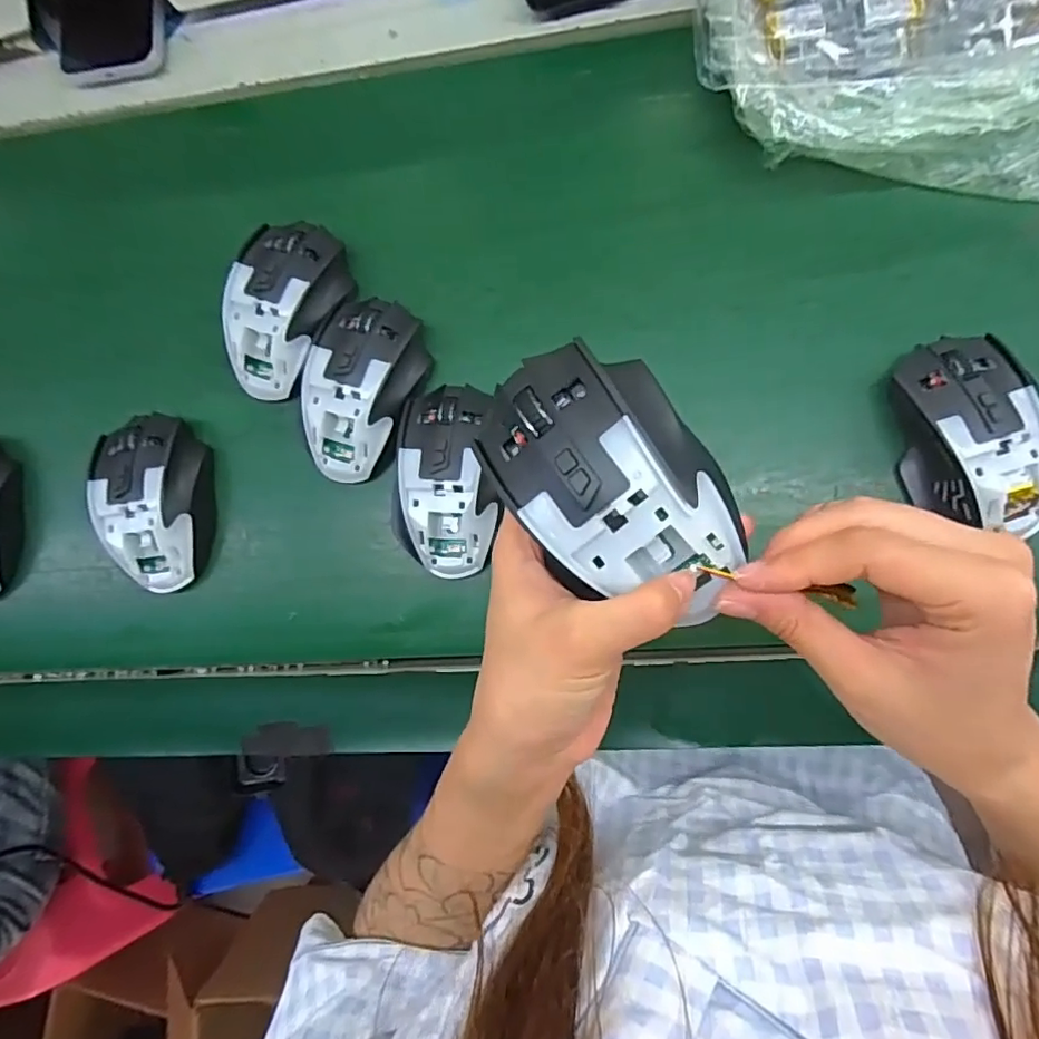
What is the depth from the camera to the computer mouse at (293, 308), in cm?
40.9
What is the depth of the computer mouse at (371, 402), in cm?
39.8
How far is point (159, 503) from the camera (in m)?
0.395
